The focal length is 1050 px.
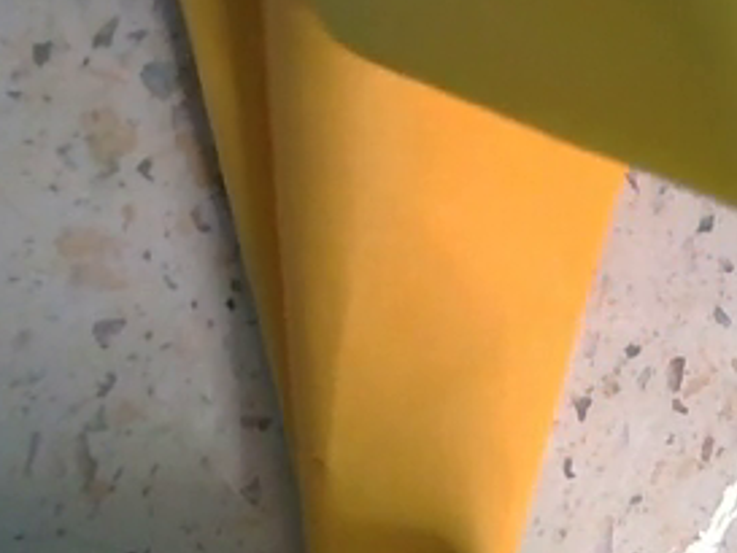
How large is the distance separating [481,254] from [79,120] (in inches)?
1.27

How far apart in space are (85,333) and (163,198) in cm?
1.2

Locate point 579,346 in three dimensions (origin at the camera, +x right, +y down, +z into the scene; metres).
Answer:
(0.021, 0.007, 0.101)

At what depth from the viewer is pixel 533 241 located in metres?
0.09

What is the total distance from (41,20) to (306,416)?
35 millimetres

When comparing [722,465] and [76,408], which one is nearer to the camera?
[76,408]

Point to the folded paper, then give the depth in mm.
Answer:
[430,292], 83 mm

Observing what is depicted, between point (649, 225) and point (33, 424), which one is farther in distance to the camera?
point (649, 225)

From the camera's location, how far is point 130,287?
0.08 meters

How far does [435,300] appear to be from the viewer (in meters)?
0.08

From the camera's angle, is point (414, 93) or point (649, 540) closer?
point (414, 93)

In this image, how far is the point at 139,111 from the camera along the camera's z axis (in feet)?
0.26

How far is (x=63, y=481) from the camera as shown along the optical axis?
0.08 meters

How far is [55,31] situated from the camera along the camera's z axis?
7.6cm

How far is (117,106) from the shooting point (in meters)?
0.08

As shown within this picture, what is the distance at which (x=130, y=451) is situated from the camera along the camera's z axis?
0.268ft

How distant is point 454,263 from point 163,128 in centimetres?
2.5

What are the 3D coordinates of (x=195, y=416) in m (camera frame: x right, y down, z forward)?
(-0.013, 0.011, 0.084)
